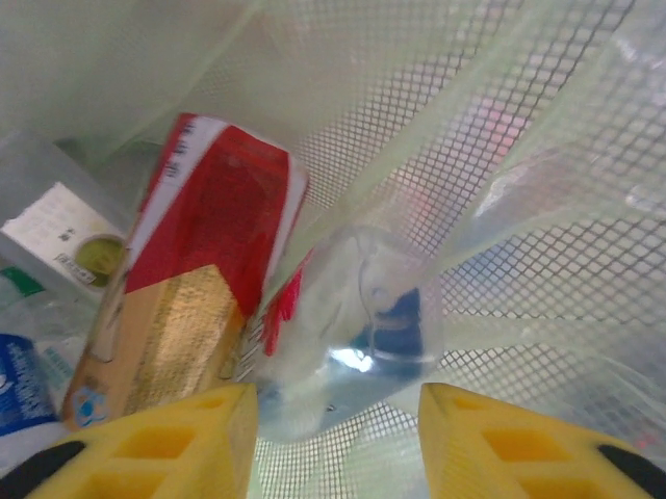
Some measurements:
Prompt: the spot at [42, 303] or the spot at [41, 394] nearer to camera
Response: spot at [41, 394]

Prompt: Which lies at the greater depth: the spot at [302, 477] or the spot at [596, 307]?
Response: spot at [302, 477]

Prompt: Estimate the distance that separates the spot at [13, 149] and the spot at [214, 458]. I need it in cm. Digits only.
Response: 20.3

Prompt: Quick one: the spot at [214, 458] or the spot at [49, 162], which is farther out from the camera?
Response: spot at [49, 162]

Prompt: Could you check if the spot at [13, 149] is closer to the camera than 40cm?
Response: yep

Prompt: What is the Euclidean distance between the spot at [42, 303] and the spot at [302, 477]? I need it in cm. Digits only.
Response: 15.7

